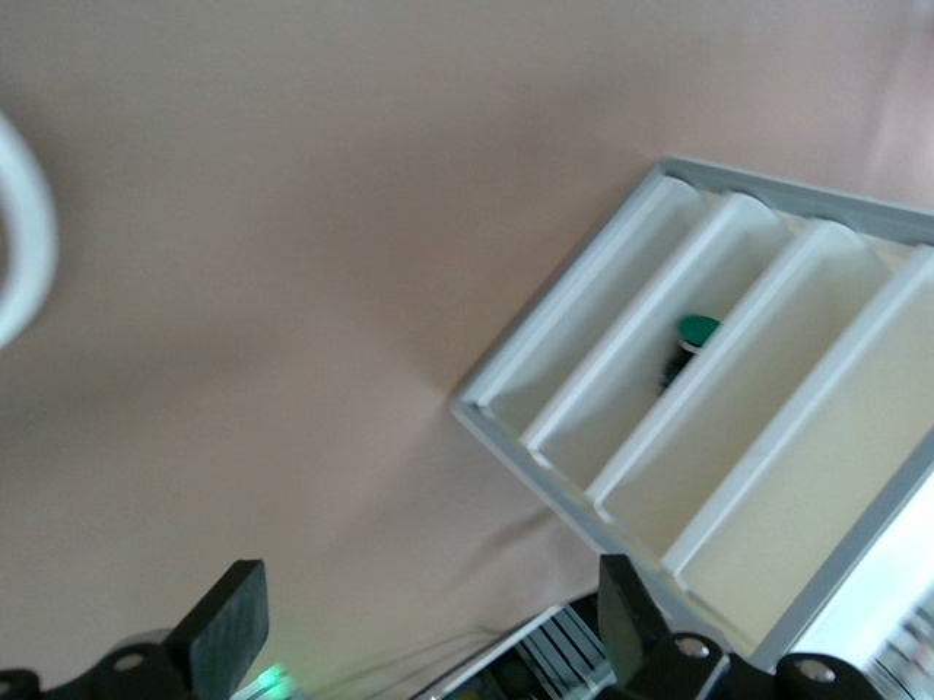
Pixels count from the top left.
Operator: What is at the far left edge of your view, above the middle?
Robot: Part of a white, ring-shaped object
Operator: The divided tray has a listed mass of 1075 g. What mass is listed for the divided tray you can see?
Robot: The divided tray's listed mass is 1075 g.
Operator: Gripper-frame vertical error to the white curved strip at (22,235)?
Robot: 11.0 cm up
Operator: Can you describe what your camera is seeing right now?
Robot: A tilted view of a plain beige-brown surface with a grey-rimmed, divided white tray on the right, a small green-topped dark item inside it, part of a white ring at the left edge, and black gripper fingers along the bottom.
